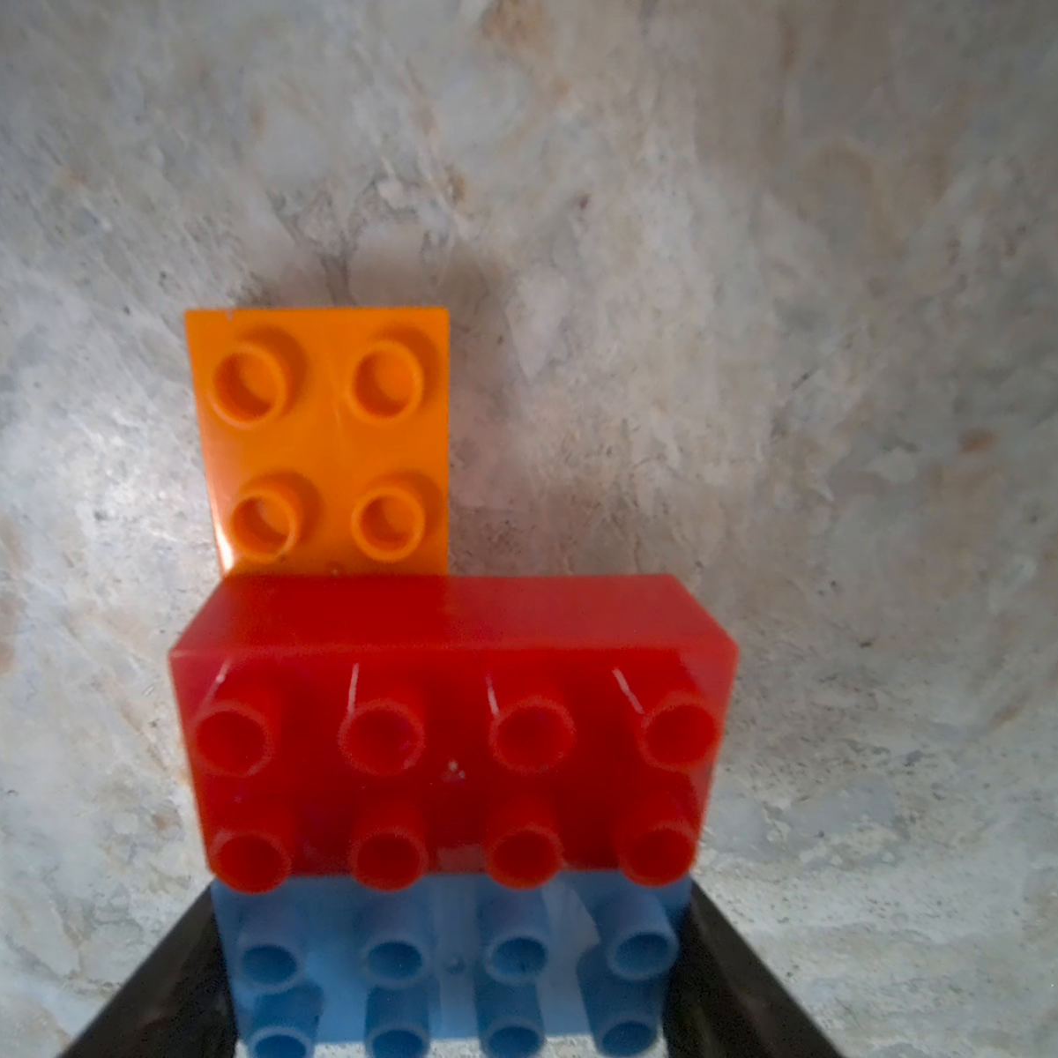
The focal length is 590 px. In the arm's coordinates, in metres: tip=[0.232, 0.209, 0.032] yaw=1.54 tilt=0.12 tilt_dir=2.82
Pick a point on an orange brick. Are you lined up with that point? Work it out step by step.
Orange brick: pixel (320, 387)
Going straight down, the gripper lands at: (445, 895)
Gap right in the picture ≈ -0.014 m
Gap up in the picture ≈ 0.074 m
Picture right, in the arm's axes = (cos(yaw), sin(yaw)) = (cos(1.54), sin(1.54)) = (0.031, 1.000)
Picture up, in the arm's axes = (-sin(yaw), cos(yaw)) = (-1.000, 0.031)
Move = gap right · picture right + gap up · picture up = -0.014 · (0.031, 1.000) + 0.074 · (-1.000, 0.031) = (-0.074, -0.012) m
Goal = tip + move = (0.232, 0.209) + (-0.074, -0.012) = (0.158, 0.197) m
Distance to move = √((-0.074)² + (-0.012)²) = 0.075 m
Lined up (within 0.02 m)? 0.075 ≥ 0.02, so no
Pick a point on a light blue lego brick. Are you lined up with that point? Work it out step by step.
Light blue lego brick: pixel (309, 972)
Going straight down, the gripper lands at: (445, 895)
Gap right in the picture ≈ -0.018 m
Gap up in the picture ≈ 0.006 m (as if seen from straight overhead; perspective puts the point's pixel below the landing spot)
Picture right, in the arm's axes = (cos(yaw), sin(yaw)) = (cos(1.54), sin(1.54)) = (0.031, 1.000)
Picture up, in the arm's axes = (-sin(yaw), cos(yaw)) = (-1.000, 0.031)
Move = gap right · picture right + gap up · picture up = -0.018 · (0.031, 1.000) + 0.006 · (-1.000, 0.031) = (-0.007, -0.018) m
Goal = tip + move = (0.232, 0.209) + (-0.007, -0.018) = (0.225, 0.191) m
Distance to move = √((-0.007)² + (-0.018)²) = 0.019 m
Lined up (within 0.02 m)? 0.019 < 0.02, so yes
